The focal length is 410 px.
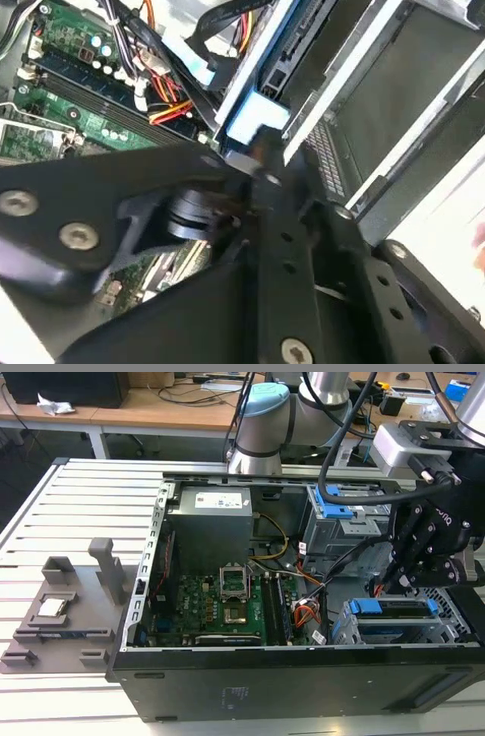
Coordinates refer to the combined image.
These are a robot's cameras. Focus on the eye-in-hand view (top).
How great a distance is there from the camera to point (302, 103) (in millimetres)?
193

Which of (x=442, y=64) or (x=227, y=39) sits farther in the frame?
(x=227, y=39)

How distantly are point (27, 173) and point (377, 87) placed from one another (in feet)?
0.872

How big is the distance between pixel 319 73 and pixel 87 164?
0.417 ft

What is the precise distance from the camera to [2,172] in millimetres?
75

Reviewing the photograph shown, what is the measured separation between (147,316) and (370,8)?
0.517 ft

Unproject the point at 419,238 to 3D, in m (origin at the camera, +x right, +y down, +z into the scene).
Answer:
(0.190, 0.061, 0.425)

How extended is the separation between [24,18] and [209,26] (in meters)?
0.193

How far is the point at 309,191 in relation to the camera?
0.128m

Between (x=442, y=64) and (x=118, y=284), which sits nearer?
(x=442, y=64)

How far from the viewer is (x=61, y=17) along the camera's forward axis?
31.0 cm

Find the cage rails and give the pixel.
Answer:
[410,0]

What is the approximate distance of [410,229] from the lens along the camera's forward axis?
1.377ft

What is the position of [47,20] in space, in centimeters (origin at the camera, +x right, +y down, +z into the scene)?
(-14.9, -12.4, 31.0)

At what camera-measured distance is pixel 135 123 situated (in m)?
0.343

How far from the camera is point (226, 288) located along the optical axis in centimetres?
7.9

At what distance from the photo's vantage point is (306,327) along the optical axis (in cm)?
6.9

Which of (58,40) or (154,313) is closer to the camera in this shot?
(154,313)
